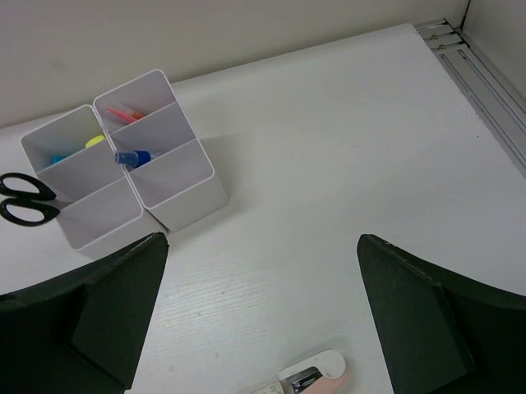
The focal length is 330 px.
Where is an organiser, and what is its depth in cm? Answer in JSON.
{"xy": [119, 204], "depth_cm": 40.9}
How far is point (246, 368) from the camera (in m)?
0.336
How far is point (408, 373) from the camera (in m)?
0.097
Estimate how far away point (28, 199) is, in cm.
34.7
